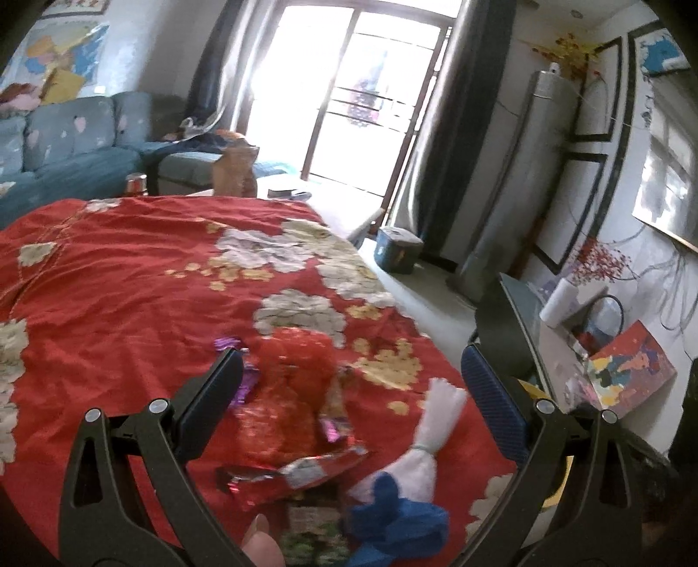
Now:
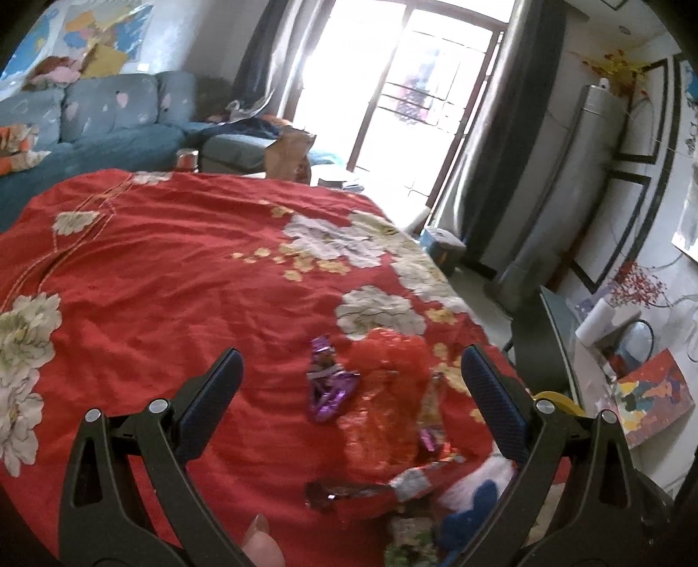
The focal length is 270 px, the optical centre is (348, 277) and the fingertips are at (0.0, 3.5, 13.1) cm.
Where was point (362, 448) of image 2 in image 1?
[253, 435]
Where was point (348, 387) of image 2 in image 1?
[251, 381]
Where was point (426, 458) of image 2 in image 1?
[326, 449]
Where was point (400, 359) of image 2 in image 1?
[300, 354]
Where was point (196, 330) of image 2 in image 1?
[131, 340]
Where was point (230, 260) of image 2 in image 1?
[163, 276]
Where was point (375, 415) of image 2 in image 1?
[270, 406]
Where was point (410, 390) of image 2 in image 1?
[311, 383]
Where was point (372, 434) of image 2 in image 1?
[265, 423]
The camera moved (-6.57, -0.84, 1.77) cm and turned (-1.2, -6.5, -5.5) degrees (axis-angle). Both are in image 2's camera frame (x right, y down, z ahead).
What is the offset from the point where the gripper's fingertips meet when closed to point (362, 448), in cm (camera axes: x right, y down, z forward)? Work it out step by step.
In image 1: (253, 435)
Lens distortion: too large to triangulate
Depth by eye ≈ 14.2 cm
Right of the camera ≈ 0.9 cm
Down from the camera ≈ 10.5 cm
From the fingertips = (right, down, depth) - fingertips = (0.9, 10.5, 14.2) - (0.0, 3.5, 13.1) = (0.9, 7.0, 1.1) cm
Between the fingers? no
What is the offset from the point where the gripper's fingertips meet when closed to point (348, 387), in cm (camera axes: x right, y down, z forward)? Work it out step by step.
In image 1: (251, 381)
Lens distortion: too large to triangulate
Depth by eye ≈ 19.4 cm
Right of the camera ≈ 0.0 cm
Down from the camera ≈ 8.4 cm
From the fingertips = (right, down, depth) - fingertips = (0.0, 8.4, 19.4) - (0.0, 3.5, 13.1) = (0.0, 4.9, 6.3) cm
Between the fingers? no
